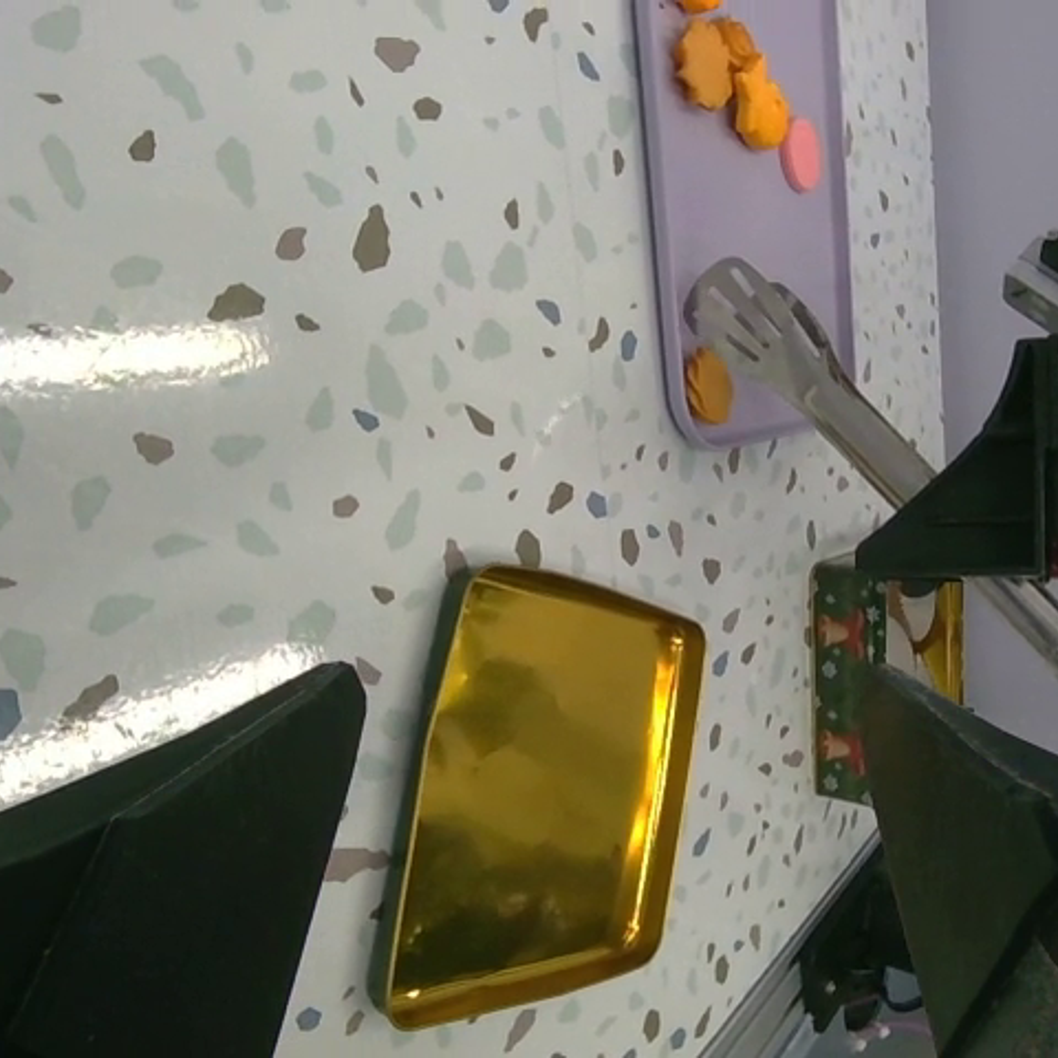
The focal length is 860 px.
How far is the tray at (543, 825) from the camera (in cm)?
36.2
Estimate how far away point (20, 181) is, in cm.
21.8
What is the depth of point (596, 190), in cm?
39.9
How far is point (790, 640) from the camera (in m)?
0.57
